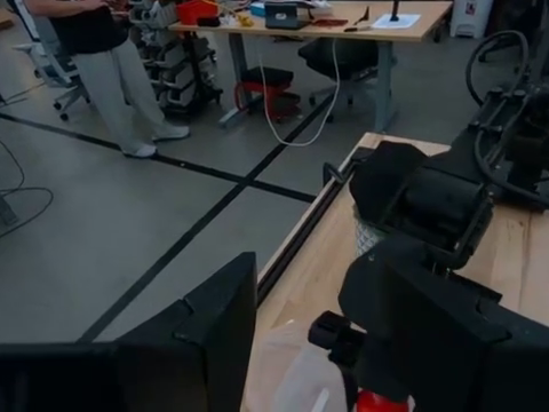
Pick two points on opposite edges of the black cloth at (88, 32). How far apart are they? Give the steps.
Physical size ≈ 36.1 cm
Edge pixels: (59, 39), (119, 26)
Size in pixels = √((119 − 59)² + (39 − 26)²) = 61 px
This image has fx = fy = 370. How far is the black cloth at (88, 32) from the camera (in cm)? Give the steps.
Distance = focal length × physical size ÷ size in pixels = 370 × 36.1 ÷ 61 = 219.0 cm
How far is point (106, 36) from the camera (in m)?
2.309
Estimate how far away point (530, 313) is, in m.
0.591
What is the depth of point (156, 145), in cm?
303.7
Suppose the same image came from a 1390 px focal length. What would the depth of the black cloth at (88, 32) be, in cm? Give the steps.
Distance = focal length × physical size ÷ size in pixels = 1390 × 36.1 ÷ 61 = 822.6 cm
